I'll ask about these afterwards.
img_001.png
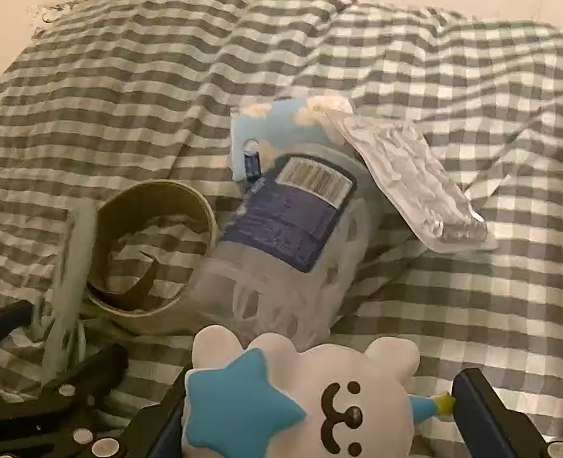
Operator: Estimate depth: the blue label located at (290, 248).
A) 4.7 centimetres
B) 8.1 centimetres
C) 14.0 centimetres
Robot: C) 14.0 centimetres
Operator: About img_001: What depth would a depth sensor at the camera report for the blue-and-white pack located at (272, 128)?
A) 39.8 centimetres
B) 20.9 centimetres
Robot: B) 20.9 centimetres
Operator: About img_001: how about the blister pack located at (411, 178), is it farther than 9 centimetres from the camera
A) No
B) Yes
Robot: B) Yes
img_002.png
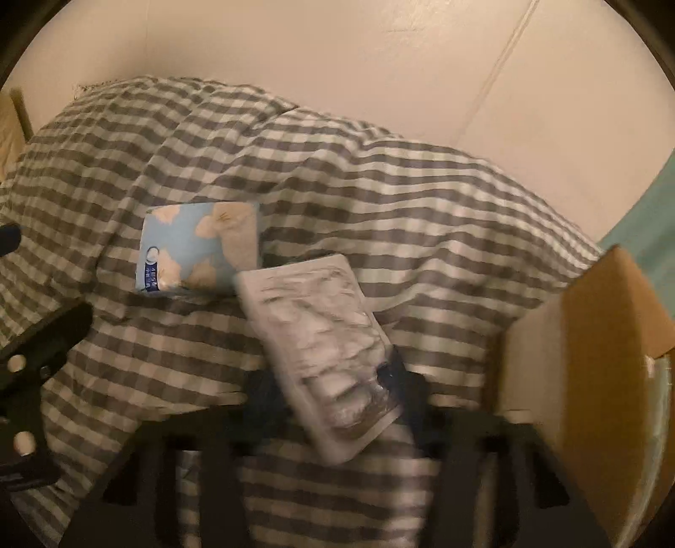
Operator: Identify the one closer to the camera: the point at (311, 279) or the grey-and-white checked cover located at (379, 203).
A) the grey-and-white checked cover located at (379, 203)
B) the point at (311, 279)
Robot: B) the point at (311, 279)
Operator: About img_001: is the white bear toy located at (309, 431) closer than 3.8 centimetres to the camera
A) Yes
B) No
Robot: B) No
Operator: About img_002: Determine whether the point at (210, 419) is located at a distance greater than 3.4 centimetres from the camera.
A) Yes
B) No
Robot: A) Yes
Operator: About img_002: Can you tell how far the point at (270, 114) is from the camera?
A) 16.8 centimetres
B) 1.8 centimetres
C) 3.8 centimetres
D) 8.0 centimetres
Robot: A) 16.8 centimetres
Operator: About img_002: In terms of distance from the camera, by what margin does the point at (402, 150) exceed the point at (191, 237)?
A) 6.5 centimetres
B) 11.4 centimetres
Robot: A) 6.5 centimetres
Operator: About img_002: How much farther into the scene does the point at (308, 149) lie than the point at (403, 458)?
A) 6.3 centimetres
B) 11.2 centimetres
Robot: A) 6.3 centimetres
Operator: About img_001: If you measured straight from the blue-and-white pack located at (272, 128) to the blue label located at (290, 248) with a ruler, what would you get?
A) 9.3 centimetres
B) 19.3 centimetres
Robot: A) 9.3 centimetres
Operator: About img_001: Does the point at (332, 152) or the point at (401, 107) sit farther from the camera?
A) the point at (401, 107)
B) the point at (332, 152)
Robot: A) the point at (401, 107)
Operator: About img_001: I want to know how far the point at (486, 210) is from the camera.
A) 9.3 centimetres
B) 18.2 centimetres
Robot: B) 18.2 centimetres
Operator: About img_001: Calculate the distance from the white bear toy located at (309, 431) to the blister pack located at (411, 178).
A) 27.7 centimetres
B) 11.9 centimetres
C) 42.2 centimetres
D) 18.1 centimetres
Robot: B) 11.9 centimetres
